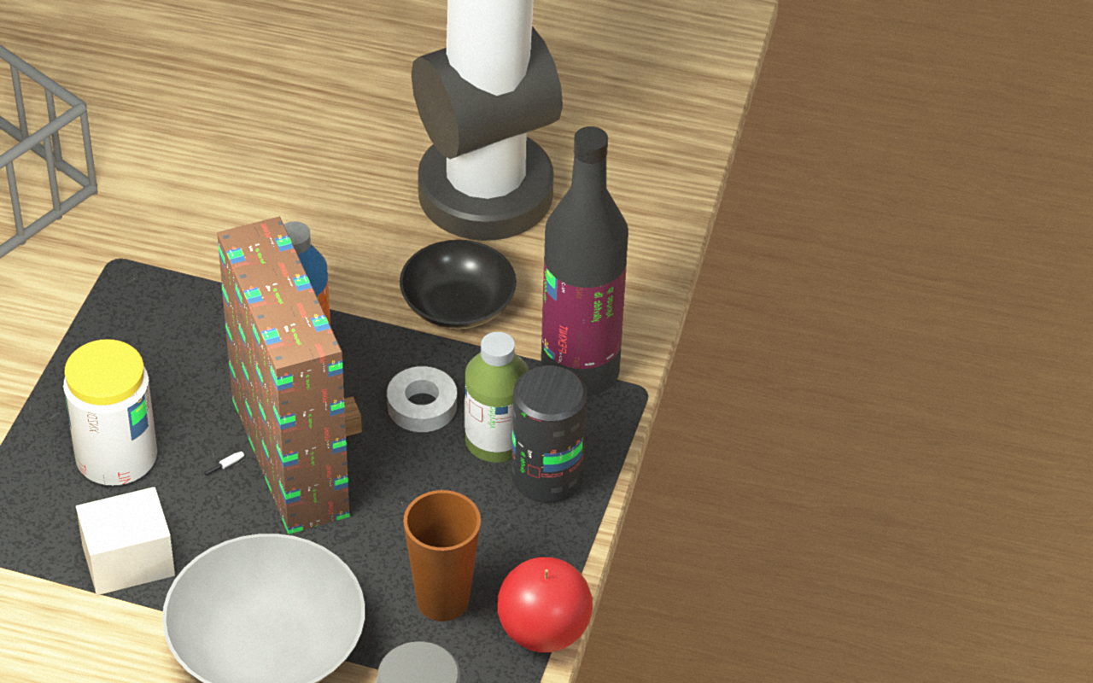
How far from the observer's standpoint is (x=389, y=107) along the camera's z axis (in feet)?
9.518

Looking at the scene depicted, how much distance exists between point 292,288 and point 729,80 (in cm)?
71.1

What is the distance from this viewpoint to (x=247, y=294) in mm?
2405

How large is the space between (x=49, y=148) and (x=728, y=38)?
0.748 m

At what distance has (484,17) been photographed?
2.582m

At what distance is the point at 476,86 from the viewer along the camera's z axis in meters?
2.653

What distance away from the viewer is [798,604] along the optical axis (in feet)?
10.827

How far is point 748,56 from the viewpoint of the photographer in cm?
296.8

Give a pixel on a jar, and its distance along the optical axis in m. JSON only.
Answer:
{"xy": [110, 412], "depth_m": 2.469}

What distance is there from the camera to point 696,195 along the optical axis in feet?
9.262

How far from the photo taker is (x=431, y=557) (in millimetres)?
2373

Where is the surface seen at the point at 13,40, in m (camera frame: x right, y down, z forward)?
(-0.567, -0.320, 2.959)

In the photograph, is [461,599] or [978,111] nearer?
[461,599]

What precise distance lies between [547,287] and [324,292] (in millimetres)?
214

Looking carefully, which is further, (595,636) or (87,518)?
(595,636)

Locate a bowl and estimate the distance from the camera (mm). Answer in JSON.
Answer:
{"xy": [458, 283], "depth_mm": 2726}

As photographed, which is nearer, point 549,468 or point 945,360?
point 549,468

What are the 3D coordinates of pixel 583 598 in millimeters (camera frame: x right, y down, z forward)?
(32, 221, 2398)

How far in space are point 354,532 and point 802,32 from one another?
5.533 ft
